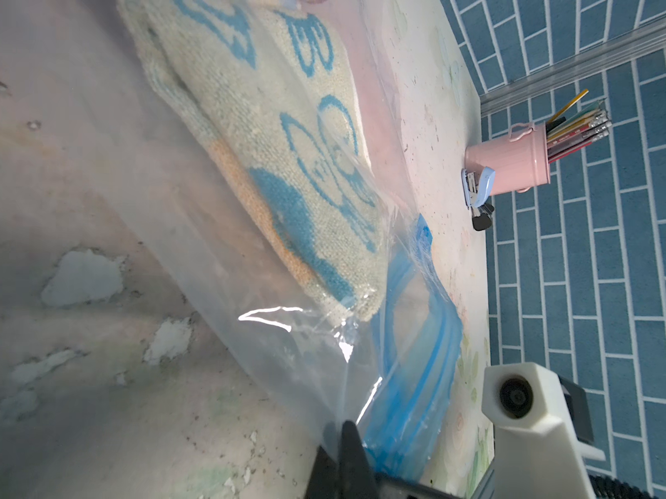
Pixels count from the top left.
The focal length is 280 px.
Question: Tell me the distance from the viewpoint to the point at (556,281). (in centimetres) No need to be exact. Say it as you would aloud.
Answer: Fifty-five centimetres

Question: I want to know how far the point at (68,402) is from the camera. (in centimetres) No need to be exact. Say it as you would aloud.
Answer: Nine centimetres

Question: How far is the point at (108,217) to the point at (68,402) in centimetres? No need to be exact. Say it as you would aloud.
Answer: Six centimetres

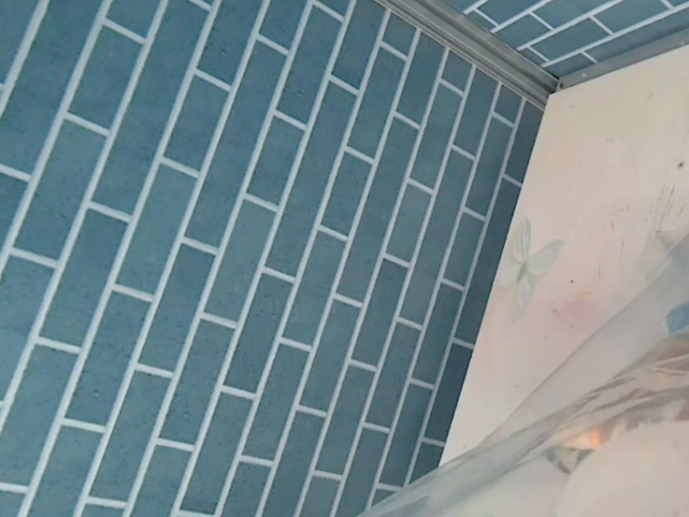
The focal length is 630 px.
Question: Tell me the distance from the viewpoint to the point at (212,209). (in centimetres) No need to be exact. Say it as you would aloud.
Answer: Seventy-three centimetres

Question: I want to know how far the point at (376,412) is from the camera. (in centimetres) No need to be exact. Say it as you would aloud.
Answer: Seventy-seven centimetres

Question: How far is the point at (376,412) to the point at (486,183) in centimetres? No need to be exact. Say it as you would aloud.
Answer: Thirty-one centimetres

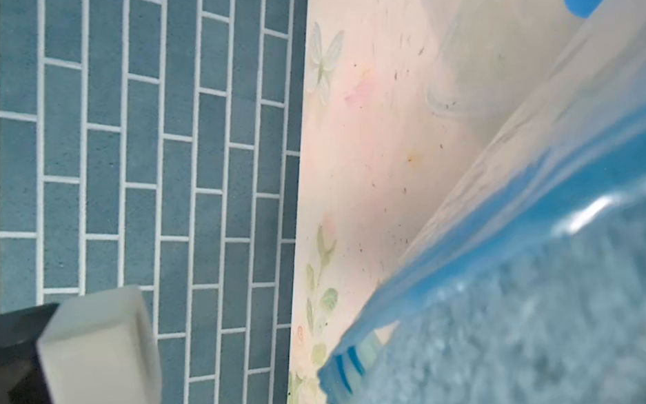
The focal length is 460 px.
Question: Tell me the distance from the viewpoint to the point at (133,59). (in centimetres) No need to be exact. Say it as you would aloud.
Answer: Sixty-three centimetres

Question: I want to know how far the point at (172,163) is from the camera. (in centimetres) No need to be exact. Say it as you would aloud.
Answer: Sixty-six centimetres

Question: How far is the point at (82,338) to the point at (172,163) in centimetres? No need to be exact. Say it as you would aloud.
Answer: Fifty-six centimetres

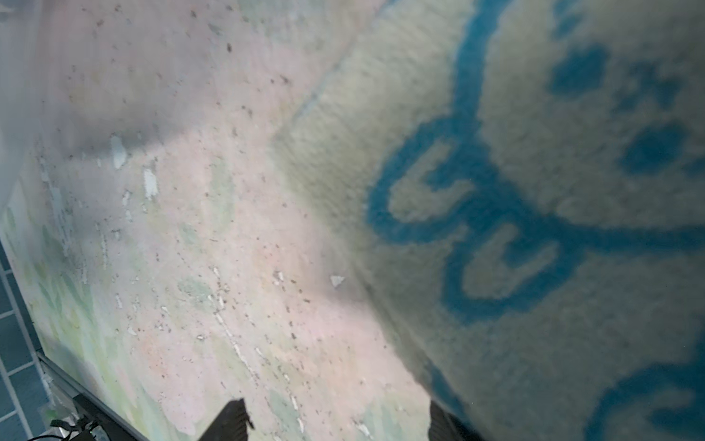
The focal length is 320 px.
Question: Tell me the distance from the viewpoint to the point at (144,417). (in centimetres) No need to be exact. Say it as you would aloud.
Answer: Twenty-nine centimetres

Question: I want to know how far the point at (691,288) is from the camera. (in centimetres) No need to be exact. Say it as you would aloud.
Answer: Seven centimetres

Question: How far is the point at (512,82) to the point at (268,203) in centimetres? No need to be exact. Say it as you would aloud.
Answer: Nine centimetres

